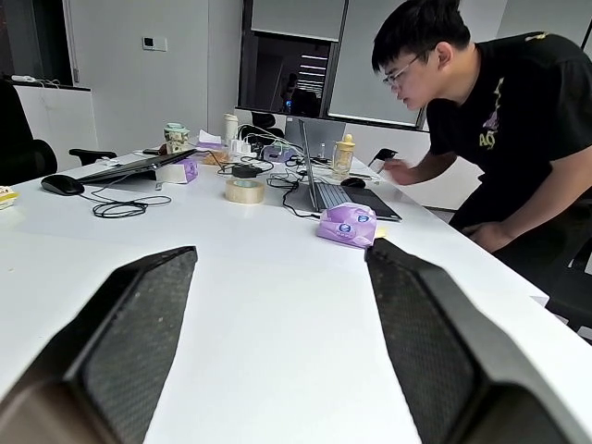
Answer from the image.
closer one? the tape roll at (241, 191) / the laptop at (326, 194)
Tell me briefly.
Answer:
Looks like the tape roll.
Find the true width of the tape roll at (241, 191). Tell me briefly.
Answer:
Around 0.100 m across.
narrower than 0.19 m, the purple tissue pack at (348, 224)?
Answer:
Yes.
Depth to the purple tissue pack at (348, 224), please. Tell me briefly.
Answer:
0.570 m, roughly.
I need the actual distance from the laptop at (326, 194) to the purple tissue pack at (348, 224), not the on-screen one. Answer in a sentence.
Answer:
I get 0.338 m.
